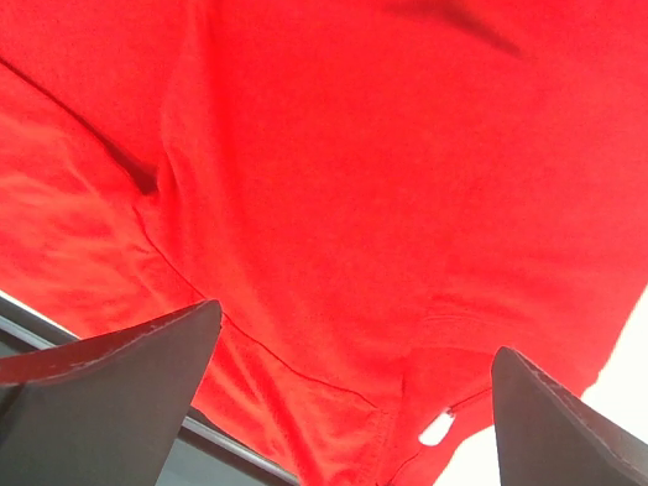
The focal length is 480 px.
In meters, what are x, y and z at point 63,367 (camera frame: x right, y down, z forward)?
(-0.043, 0.021, 0.081)

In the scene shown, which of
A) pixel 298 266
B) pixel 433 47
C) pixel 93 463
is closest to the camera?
pixel 93 463

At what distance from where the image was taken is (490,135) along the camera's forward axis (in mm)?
230

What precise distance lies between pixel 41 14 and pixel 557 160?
9.81 inches

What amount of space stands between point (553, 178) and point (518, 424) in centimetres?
15.4

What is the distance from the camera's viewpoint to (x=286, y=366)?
0.299 m

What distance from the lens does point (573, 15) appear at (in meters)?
0.200

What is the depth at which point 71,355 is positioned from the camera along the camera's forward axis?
0.088 metres

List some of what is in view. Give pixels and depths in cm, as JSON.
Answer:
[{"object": "red cloth", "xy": [356, 135], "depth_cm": 23.7}]

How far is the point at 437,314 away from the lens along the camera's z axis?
0.878 feet

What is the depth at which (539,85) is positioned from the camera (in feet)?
0.707

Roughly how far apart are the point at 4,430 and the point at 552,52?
22.9cm

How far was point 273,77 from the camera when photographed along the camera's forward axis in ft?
0.752

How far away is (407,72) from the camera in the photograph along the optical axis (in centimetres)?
22.1

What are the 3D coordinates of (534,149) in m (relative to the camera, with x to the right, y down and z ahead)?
(0.101, -0.045, 0.228)

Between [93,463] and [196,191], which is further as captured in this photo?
[196,191]

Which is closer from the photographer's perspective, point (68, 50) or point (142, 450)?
point (142, 450)

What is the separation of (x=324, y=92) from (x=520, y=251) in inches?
4.96
